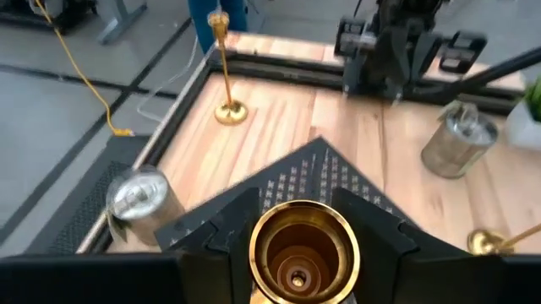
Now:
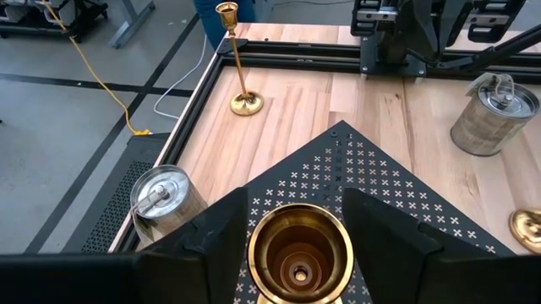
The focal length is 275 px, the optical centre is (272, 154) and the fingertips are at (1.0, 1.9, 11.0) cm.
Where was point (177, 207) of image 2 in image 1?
[153, 209]
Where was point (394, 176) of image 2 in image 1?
[364, 192]
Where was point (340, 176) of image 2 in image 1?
[314, 189]
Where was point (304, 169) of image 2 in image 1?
[281, 180]
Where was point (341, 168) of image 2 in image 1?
[315, 181]
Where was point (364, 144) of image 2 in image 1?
[339, 160]
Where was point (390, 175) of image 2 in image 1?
[361, 190]
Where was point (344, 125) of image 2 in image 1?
[323, 140]
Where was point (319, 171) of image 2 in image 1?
[294, 182]
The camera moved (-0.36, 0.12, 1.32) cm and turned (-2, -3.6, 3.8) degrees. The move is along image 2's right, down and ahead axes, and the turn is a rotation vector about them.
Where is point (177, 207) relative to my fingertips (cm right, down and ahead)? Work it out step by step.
Match in image 1: (153, 209)
Lens distortion: small
Corrected for the turn = (153, 209) rotated by (2, 3.6, -3.8) degrees = (177, 205)
Parallax in y = 205 - 207 = -2 px, too small to triangulate
Estimated depth: about 32.8 cm
Right of the camera: about -11.5 cm
Down from the camera: about 6.3 cm
Offset = (right, down, depth) - fingertips = (-11.5, 6.3, 32.8) - (1.0, 1.9, 11.0) = (-12.5, 4.4, 21.8) cm
Would closing now pinch that exact spot? no
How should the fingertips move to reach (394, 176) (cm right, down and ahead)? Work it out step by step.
Match in image 1: (364, 192)
Lens distortion: small
Corrected for the turn = (364, 192) rotated by (2, 3.6, -3.8) degrees = (385, 176)
Parallax in x = 385 - 394 = -9 px, too small to triangulate
Estimated depth: about 27.4 cm
Right of the camera = (x - centre x) * depth / focal length = (394 - 272) * 27.4 / 275 = 12.2 cm
Down from the camera = (y - centre y) * depth / focal length = (176 - 154) * 27.4 / 275 = 2.2 cm
Offset = (right, down, depth) - fingertips = (12.2, 2.2, 27.4) - (1.0, 1.9, 11.0) = (11.2, 0.3, 16.4) cm
Would closing now pinch that exact spot? no
